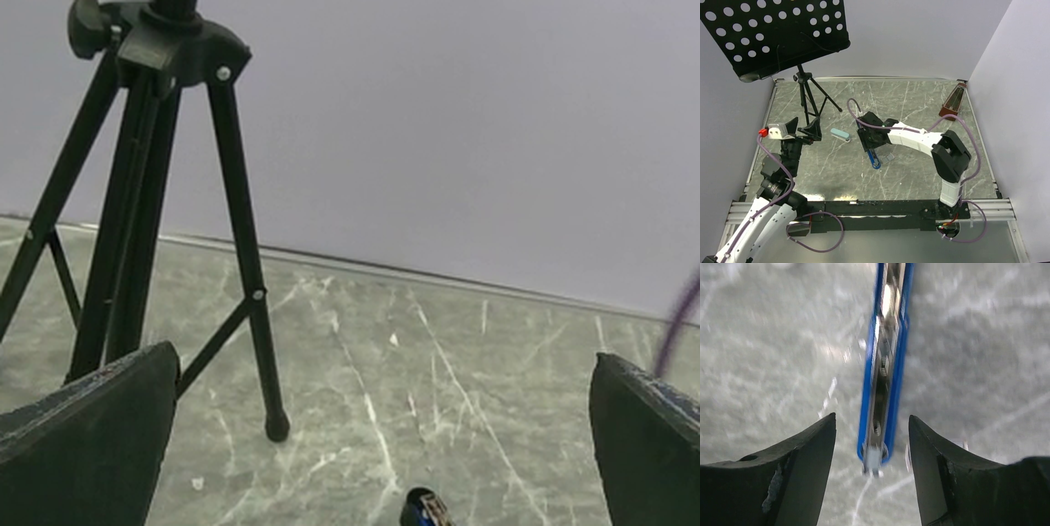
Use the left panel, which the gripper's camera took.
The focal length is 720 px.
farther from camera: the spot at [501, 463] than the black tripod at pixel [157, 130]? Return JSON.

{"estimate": true}

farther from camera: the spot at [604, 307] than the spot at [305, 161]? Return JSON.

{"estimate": true}

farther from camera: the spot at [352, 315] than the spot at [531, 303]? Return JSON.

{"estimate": false}

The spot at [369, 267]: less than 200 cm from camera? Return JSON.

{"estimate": true}

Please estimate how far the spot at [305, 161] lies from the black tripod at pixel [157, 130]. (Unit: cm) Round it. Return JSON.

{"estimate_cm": 39}

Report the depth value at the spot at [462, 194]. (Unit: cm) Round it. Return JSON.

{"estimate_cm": 75}

